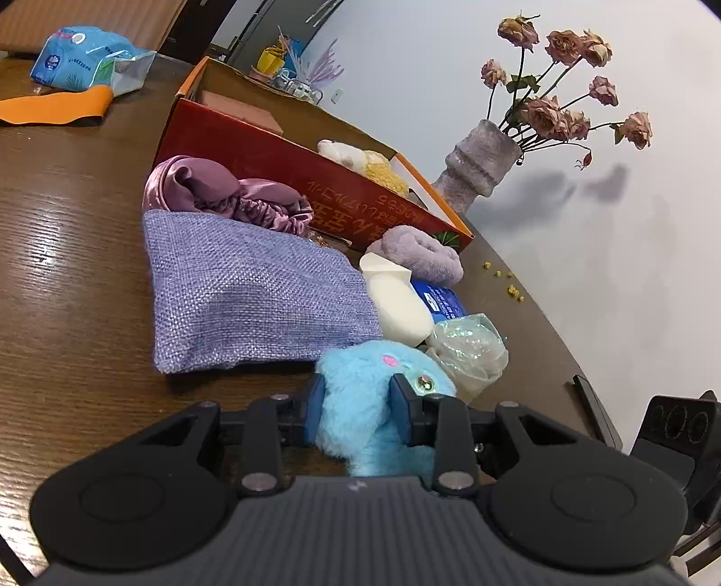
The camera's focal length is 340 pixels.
Input: How far does the spot at pixel (x=623, y=235) sit from the spot at pixel (x=448, y=101)? Give it in metres. Answer in a sentence.
Output: That's roughly 0.828 m.
Input: The spot at pixel (x=381, y=373) from the spot at pixel (x=511, y=335), distance? Give it in metres. Tell me briefly.
Output: About 0.364 m, straight-line.
Input: From where the camera is, is the spot at pixel (x=580, y=421) the more distant one compared to the spot at pixel (x=614, y=335)? True or false?
Output: False.
Input: What's the distance to the spot at pixel (x=381, y=373) from the camera position? Give it in metres. Answer in a sentence.
Output: It's about 0.152 m away.
Input: From the camera's viewpoint, is the spot at pixel (x=623, y=235) closer in than the spot at pixel (x=511, y=335)? True or false?
Output: False.
Input: i need the depth for the spot at pixel (x=448, y=101)
Give it in metres. Tell me briefly.
Output: 1.085 m or so.
Input: In this picture, how far from the camera is the spot at pixel (x=527, y=441)? Give it in metres. Tell me briefly.
Output: About 0.071 m.
Input: Please estimate how far the spot at pixel (x=614, y=335) lies from the spot at pixel (x=580, y=421). Give it in metres. Tell me briefly.
Output: 0.310 m
